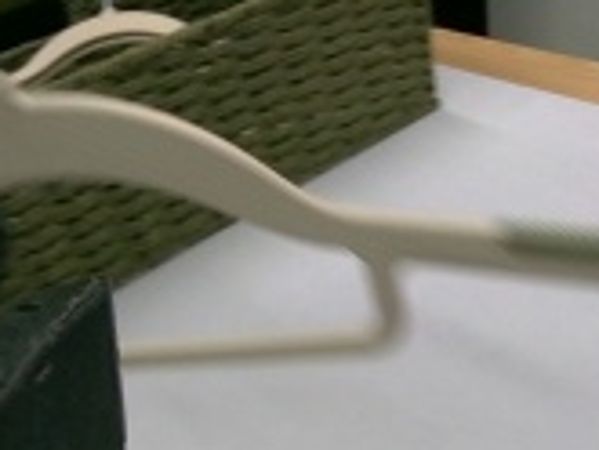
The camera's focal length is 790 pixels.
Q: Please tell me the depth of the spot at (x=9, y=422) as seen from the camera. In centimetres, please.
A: Approx. 7.3 cm
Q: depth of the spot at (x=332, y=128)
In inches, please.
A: Approx. 20.0 in
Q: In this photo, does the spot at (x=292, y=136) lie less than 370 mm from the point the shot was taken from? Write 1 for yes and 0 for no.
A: 0
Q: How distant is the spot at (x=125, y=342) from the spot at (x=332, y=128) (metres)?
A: Approx. 0.190 m
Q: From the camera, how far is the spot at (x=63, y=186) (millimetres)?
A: Approx. 415 mm
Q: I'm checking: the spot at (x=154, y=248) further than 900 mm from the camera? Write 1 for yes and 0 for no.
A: 0
